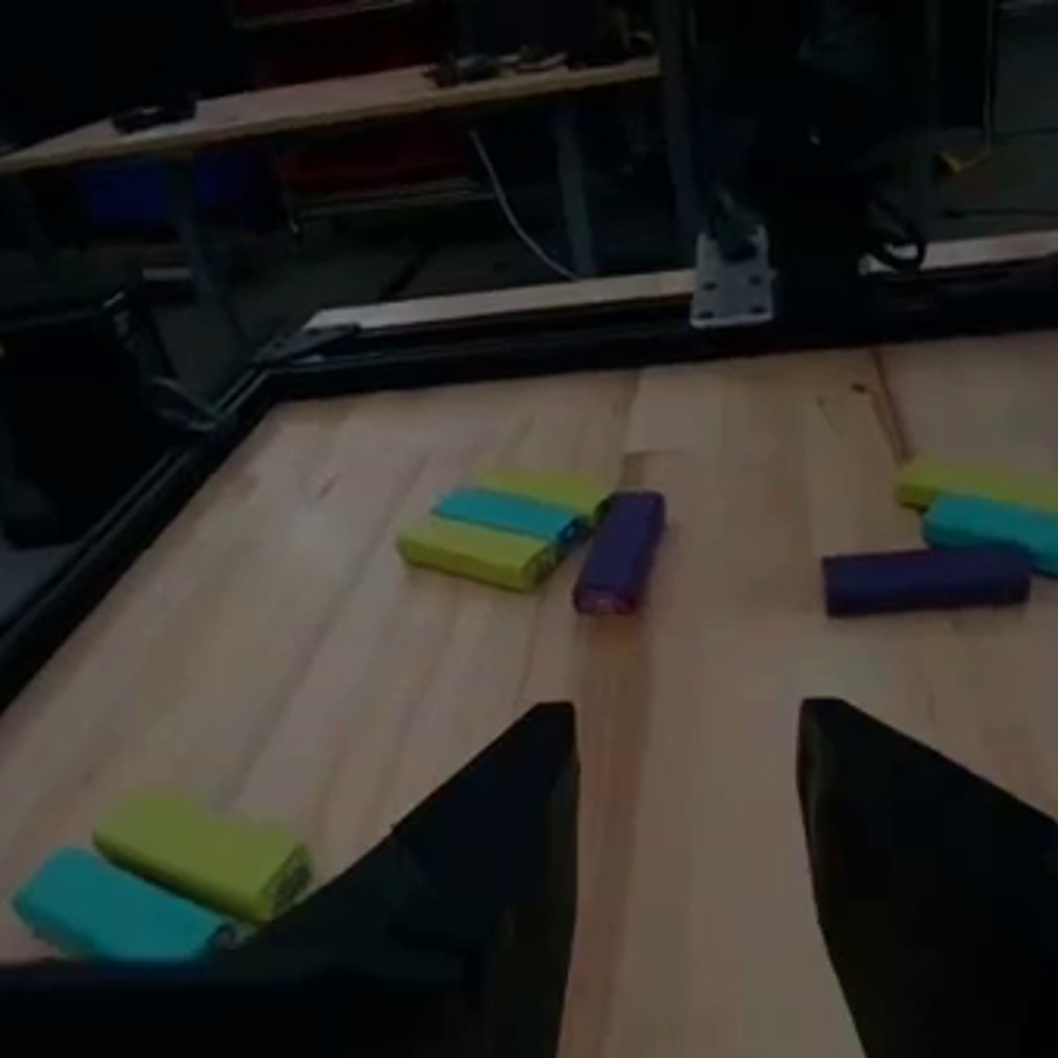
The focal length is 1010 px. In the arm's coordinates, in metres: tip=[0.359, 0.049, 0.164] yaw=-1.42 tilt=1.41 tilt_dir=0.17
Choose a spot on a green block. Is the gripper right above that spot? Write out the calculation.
Green block: at (223, 859)
Spot straight below the gripper: below the picture
Error right in the picture ≈ -0.148 m
Error up in the picture ≈ 0.146 m
Picture right, in the arm's axes = (cos(yaw), sin(yaw)) = (cos(-1.42), sin(-1.42)) = (0.150, -0.989)
Picture up, in the arm's axes = (-sin(yaw), cos(yaw)) = (0.989, 0.150)
Move = error right × picture right + error up × picture up = -0.148 × (0.150, -0.989) + 0.146 × (0.989, 0.150) = (0.122, 0.168) m
Goal = tip + move = (0.359, 0.049) + (0.122, 0.168) = (0.481, 0.217) m
Length of the move = √(0.122² + 0.168²) = 0.208 m
Lined up (within 0.02 m)? 0.208 ≥ 0.02, so no
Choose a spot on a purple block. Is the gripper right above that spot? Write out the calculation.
Purple block: at (610, 588)
Spot straight below the gripper: below the picture
Error right in the picture ≈ -0.023 m
Error up in the picture ≈ 0.270 m
Picture right, in the arm's axes = (cos(yaw), sin(yaw)) = (cos(-1.42), sin(-1.42)) = (0.150, -0.989)
Picture up, in the arm's axes = (-sin(yaw), cos(yaw)) = (0.989, 0.150)
Move = error right × picture right + error up × picture up = -0.023 × (0.150, -0.989) + 0.270 × (0.989, 0.150) = (0.264, 0.063) m
Goal = tip + move = (0.359, 0.049) + (0.264, 0.063) = (0.623, 0.112) m
Length of the move = √(0.264² + 0.063²) = 0.271 m
Lined up (within 0.02 m)? 0.271 ≥ 0.02, so no
